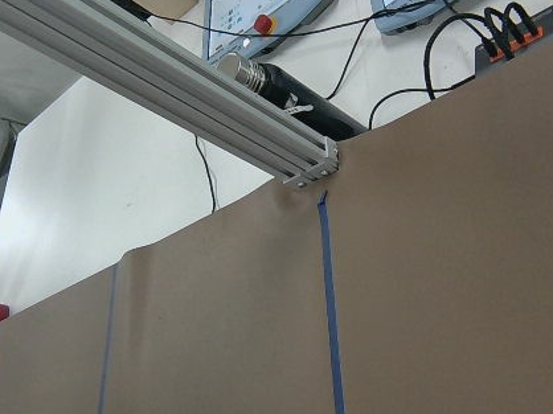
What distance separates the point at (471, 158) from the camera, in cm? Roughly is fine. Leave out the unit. 54
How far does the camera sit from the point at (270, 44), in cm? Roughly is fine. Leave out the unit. 96
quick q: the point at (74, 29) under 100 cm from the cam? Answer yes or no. yes
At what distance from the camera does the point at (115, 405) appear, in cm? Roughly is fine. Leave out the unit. 79
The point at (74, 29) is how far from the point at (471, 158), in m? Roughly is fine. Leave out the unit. 0.35
